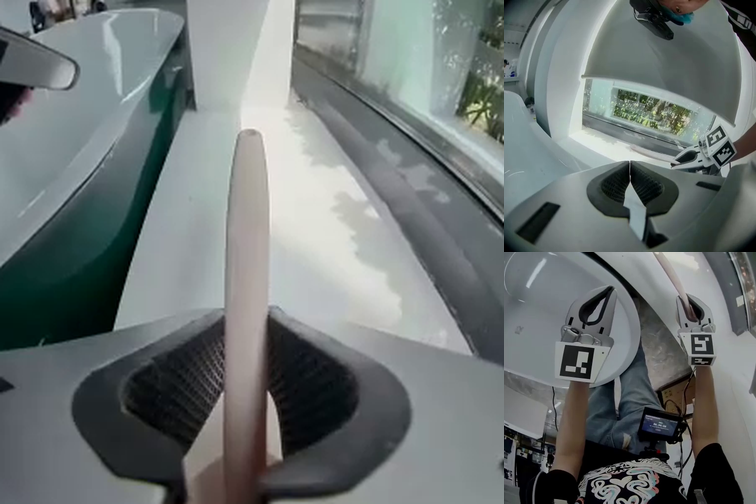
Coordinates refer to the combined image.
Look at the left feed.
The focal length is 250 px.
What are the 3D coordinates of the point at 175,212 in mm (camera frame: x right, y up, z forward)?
(-87, 43, 277)

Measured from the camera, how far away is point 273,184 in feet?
1.019

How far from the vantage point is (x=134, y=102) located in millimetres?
247

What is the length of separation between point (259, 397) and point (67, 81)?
0.709 ft

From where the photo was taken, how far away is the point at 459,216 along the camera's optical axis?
0.664ft

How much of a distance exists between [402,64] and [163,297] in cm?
66.6

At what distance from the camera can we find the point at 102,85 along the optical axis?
688 mm

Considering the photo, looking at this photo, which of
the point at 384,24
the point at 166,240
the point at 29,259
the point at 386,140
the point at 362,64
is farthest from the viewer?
the point at 362,64

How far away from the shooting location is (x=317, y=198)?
0.295m

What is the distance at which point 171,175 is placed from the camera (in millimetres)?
323

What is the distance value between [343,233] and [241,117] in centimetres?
33.4

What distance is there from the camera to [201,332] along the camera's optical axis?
9.3cm

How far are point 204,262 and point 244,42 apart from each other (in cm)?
43.2

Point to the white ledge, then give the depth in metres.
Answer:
(351, 236), 0.255 metres

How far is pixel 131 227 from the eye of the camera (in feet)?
0.903

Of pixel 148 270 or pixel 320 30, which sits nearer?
pixel 148 270

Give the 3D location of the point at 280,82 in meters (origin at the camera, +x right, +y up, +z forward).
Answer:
(0.064, 0.349, 0.450)

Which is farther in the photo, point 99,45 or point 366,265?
point 99,45
